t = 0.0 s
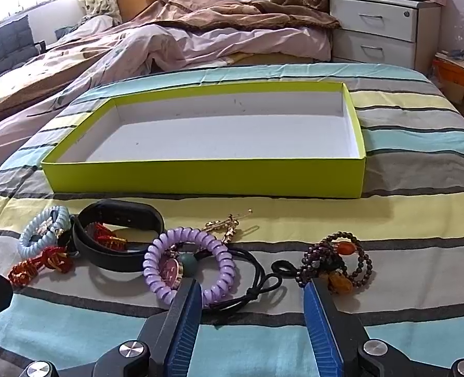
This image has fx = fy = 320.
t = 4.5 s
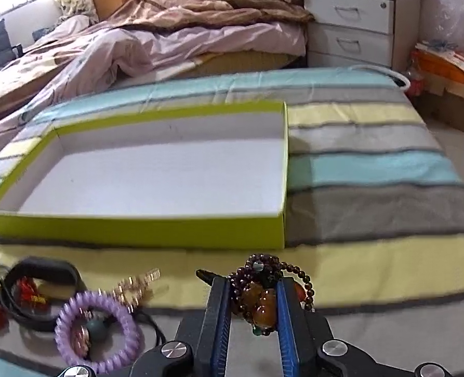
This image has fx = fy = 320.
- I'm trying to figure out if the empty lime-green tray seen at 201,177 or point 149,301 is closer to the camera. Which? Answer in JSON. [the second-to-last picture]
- {"estimate": "point 149,301"}
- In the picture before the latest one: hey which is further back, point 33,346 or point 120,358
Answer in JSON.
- {"estimate": "point 33,346"}
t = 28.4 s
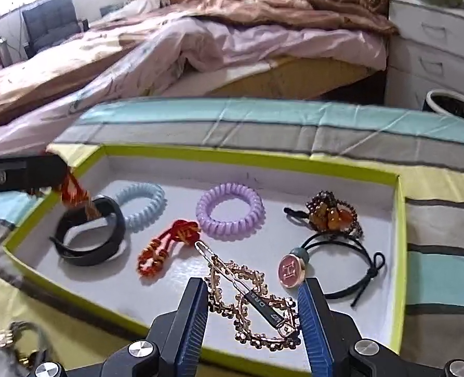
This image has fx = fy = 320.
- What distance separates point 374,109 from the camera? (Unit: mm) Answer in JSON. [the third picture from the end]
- {"estimate_mm": 326}
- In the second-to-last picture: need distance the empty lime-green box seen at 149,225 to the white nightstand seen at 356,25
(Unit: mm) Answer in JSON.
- {"estimate_mm": 1206}
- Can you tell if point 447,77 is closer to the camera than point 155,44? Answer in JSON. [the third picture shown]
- {"estimate": false}
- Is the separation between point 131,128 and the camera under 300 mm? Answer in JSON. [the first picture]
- {"estimate": false}
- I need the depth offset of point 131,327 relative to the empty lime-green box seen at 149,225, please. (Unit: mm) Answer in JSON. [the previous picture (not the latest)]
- {"estimate_mm": -38}
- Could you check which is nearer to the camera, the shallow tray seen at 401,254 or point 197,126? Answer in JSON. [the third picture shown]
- {"estimate": "shallow tray seen at 401,254"}
